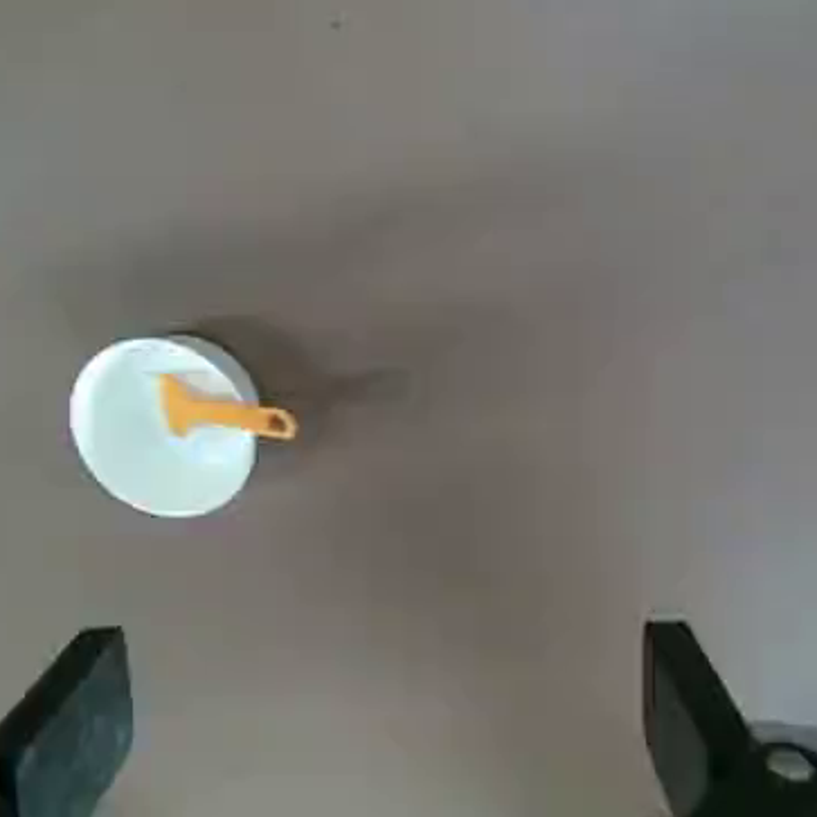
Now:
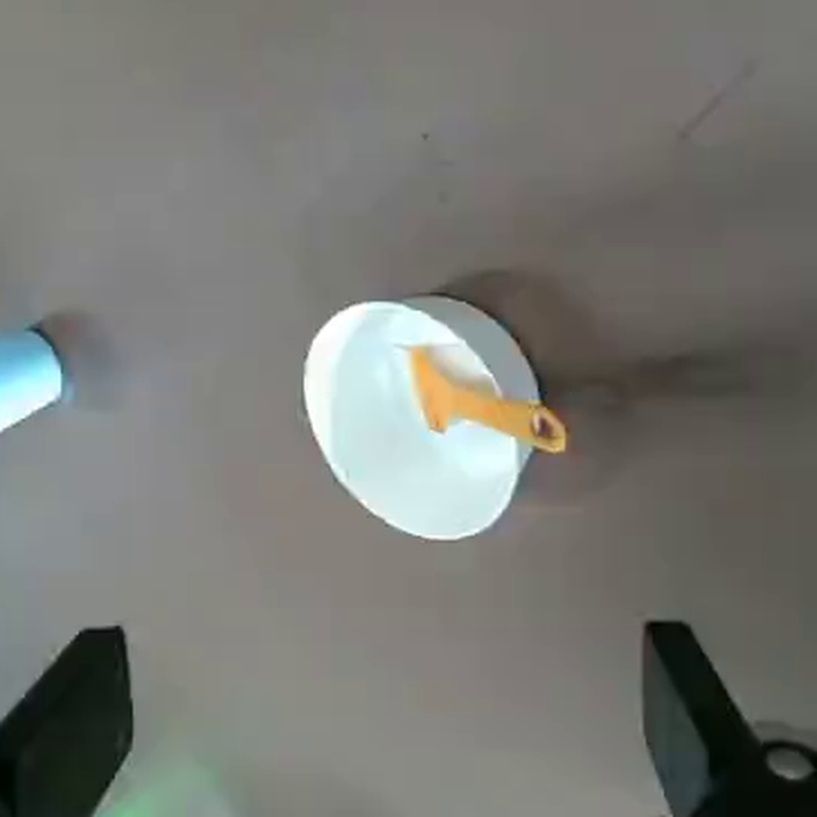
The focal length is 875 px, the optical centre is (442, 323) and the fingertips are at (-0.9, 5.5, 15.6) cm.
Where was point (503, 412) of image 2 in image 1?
[246, 414]
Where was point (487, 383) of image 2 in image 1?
[226, 396]
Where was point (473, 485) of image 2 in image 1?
[211, 475]
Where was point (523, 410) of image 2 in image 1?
[261, 411]
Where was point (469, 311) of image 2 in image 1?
[206, 344]
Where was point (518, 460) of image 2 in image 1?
[253, 450]
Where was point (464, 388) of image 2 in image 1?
[204, 402]
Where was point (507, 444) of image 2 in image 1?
[241, 440]
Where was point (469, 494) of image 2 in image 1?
[208, 482]
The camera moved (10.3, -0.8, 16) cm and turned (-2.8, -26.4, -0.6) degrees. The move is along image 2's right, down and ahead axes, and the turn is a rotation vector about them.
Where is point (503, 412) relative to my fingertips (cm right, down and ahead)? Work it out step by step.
Match in image 1: (246, 414)
Lens distortion: small
With the camera's turn undone = (246, 414) rotated by (2.8, 26.4, 0.6) degrees = (656, 371)
Disparity in x = 656 - 503 = 153 px
Pixels from centre = 656 - 442 = 214 px
Depth = (focal length * move right - pixels from centre * move ahead) / disparity = (875 * 10.3 - 214 * 16) / 153 = (9012.5 - 3424) / 153 = 5588.5 / 153 = 36.5 cm
Right of the camera = (x - centre x) * depth / focal length = (503 - 442) * 36.5 / 875 = 2.5 cm
Down from the camera = (y - centre y) * depth / focal length = (412 - 323) * 36.5 / 875 = 3.7 cm
From the fingertips = (right, down, depth) - fingertips = (2.5, 3.7, 36.5) - (-0.9, 5.5, 15.6) = (3.4, -1.8, 20.9) cm
Between the fingers? no
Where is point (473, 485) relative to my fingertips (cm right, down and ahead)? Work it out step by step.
Match in image 1: (211, 475)
Lens distortion: small
With the camera's turn undone = (211, 475) rotated by (2.8, 26.4, 0.6) degrees = (621, 429)
Disparity in x = 621 - 473 = 148 px
Pixels from centre = 621 - 442 = 179 px
Depth = (focal length * move right - pixels from centre * move ahead) / disparity = (875 * 10.3 - 179 * 16) / 148 = (9012.5 - 2864) / 148 = 6148.5 / 148 = 41.5 cm
Right of the camera = (x - centre x) * depth / focal length = (473 - 442) * 41.5 / 875 = 1.5 cm
Down from the camera = (y - centre y) * depth / focal length = (485 - 323) * 41.5 / 875 = 7.7 cm
From the fingertips = (right, down, depth) - fingertips = (1.5, 7.7, 41.5) - (-0.9, 5.5, 15.6) = (2.4, 2.2, 25.9) cm
Between the fingers? no
